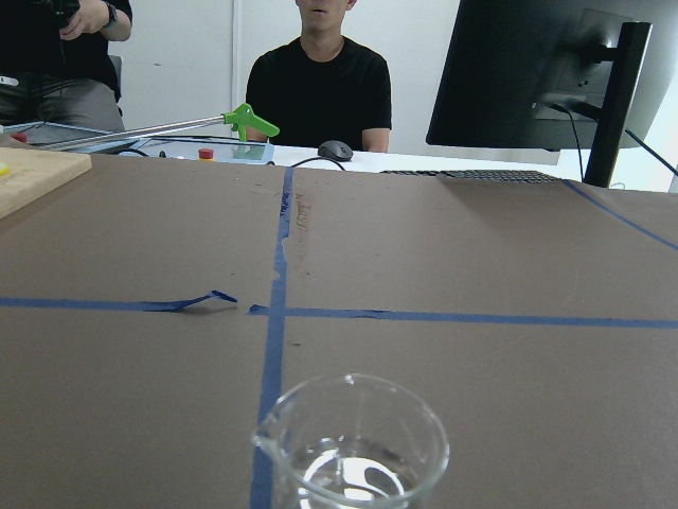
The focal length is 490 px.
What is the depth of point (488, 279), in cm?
39.1
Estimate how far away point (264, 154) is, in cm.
107.2
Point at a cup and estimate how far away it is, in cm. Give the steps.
Pixel: (350, 440)
Endpoints: (253, 441), (446, 441)
Size in pixels = 446 - 253 = 193 px
Real size ≈ 8.5 cm
Depth = focal length × real size / size in pixels = 490 × 8.5 / 193 = 21.6 cm
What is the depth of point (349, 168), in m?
1.17
